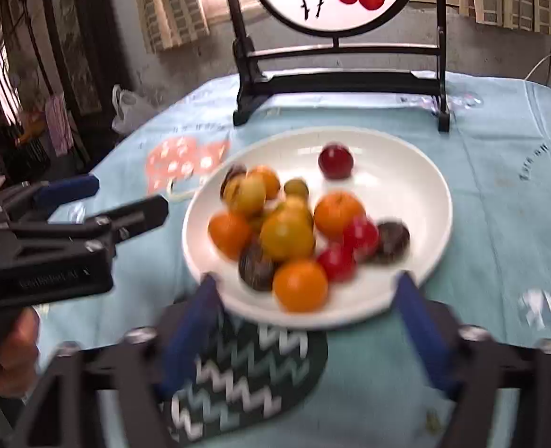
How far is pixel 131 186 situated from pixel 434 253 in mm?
416

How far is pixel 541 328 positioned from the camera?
13.6 cm

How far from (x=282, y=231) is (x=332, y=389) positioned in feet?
0.392

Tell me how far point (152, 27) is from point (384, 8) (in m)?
1.008

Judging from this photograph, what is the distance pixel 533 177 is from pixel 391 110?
0.252 m

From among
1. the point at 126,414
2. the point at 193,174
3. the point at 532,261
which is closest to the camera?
the point at 126,414

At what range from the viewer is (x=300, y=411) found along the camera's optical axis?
0.556ft

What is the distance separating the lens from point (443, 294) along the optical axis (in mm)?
199

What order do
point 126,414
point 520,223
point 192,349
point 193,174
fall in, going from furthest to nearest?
point 193,174 → point 520,223 → point 192,349 → point 126,414

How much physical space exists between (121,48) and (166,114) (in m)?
1.175

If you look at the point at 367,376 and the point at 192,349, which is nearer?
the point at 192,349

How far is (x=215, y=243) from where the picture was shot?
252 millimetres

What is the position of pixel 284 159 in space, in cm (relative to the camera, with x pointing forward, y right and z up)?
(35.4, 1.0, 7.9)

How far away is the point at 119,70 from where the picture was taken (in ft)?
4.288

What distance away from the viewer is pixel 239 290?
0.781 ft

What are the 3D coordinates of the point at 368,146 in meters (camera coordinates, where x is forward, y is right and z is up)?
(0.321, 0.109, 0.091)

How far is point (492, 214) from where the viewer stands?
223 mm

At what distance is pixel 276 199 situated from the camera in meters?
0.305

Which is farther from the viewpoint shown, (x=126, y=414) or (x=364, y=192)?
(x=364, y=192)

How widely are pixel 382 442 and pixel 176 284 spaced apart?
0.223 meters

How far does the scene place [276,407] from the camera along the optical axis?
175 millimetres

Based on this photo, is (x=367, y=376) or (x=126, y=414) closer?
(x=126, y=414)

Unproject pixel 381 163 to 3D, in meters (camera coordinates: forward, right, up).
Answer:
(0.307, 0.119, 0.067)
